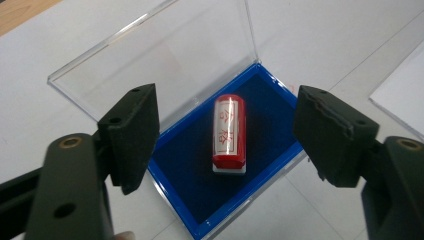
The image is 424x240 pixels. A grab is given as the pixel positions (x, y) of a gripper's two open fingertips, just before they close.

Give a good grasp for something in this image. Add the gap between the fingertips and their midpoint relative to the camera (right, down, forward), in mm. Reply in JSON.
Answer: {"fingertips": [[201, 139], [258, 138]], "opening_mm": 44, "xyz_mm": [14, 14, 168]}

